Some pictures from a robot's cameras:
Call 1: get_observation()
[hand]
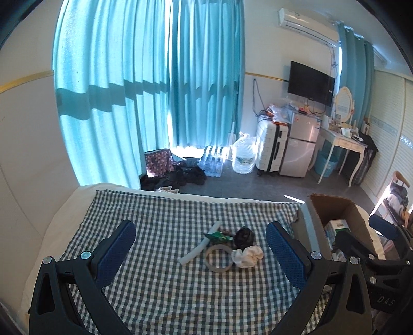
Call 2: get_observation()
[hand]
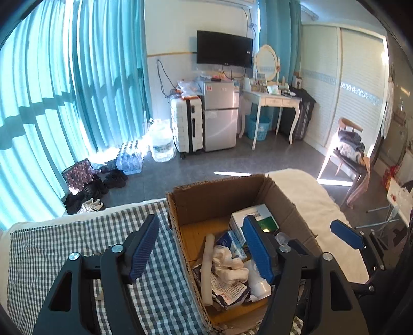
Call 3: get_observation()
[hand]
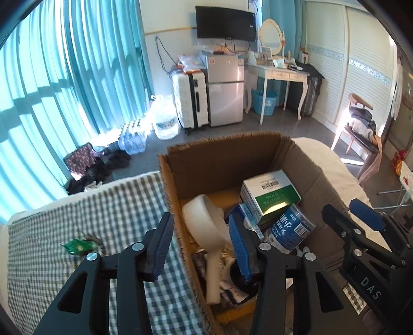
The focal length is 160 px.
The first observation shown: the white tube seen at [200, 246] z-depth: 43 centimeters
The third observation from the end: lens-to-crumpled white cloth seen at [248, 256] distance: 37 centimeters
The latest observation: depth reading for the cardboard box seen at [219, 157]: 26 centimeters
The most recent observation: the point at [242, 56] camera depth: 118 centimeters
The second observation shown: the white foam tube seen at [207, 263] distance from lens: 28 centimeters
